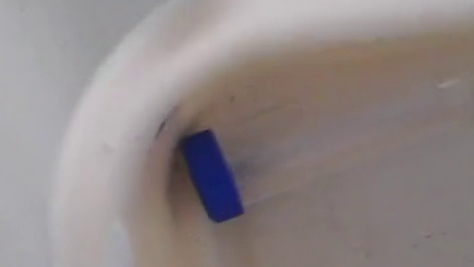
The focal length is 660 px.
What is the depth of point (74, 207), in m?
0.276
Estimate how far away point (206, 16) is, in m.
0.269
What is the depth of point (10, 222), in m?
0.280
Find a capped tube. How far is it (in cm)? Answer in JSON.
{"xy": [212, 175], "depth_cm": 24.4}
